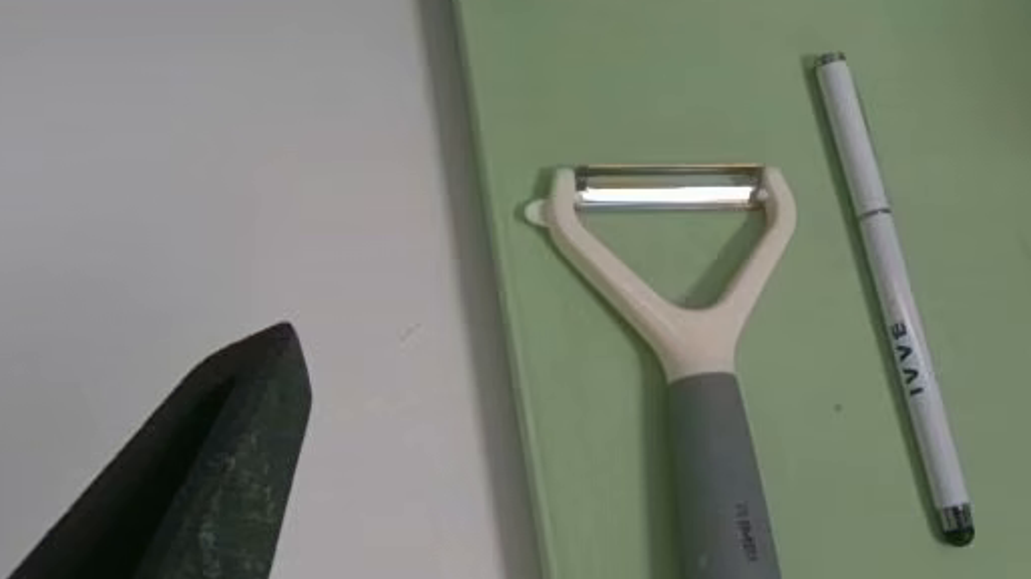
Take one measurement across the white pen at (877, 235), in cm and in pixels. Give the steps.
Physical span: about 14.0 cm
Edges: (828, 52), (960, 544)
Span in pixels = sqrt((960 - 828)^2 + (544 - 52)^2) = 509 px
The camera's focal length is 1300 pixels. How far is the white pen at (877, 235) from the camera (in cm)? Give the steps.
Depth = focal length * physical span / span in pixels = 1300 * 14.0 / 509 = 35.8 cm
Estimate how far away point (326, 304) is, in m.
0.310
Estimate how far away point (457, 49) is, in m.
0.335
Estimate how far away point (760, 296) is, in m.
0.345
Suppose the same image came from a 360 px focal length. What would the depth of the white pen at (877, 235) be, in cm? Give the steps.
Depth = focal length * physical span / span in pixels = 360 * 14.0 / 509 = 9.9 cm
